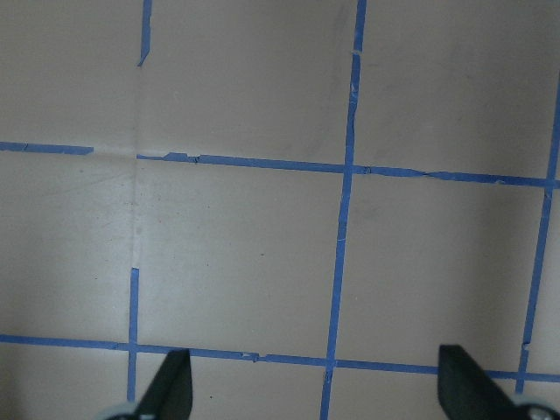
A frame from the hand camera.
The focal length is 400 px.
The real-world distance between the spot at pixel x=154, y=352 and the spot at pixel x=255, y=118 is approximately 31.3 cm.
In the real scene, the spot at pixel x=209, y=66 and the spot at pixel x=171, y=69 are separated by 4.4 cm, point to point.
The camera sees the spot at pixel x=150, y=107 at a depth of 47.1 cm.
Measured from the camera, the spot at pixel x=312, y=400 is 50.6 cm away.
